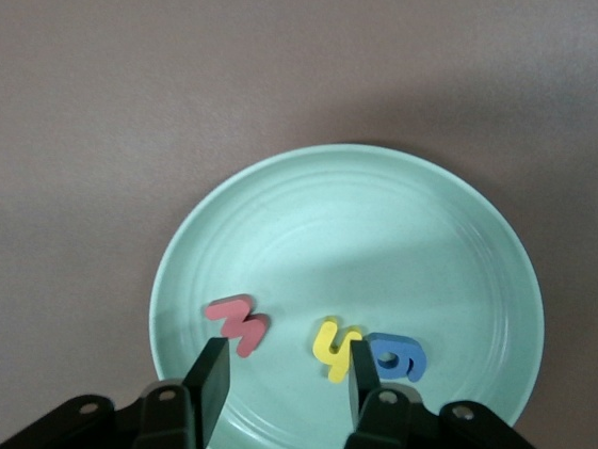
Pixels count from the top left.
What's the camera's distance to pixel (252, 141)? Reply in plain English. Looking through the camera, pixel (252, 141) is about 21.9 cm away.
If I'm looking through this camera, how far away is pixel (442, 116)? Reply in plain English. Relative to the camera, pixel (442, 116) sits at a depth of 20.8 cm.
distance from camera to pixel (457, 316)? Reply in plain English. The camera is separated from pixel (457, 316) by 22.4 cm.
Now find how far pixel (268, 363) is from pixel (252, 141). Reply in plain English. The distance of pixel (252, 141) from pixel (268, 363) is about 12.6 cm.
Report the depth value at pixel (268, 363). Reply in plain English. The estimated depth of pixel (268, 363) from the camera is 24.1 cm.
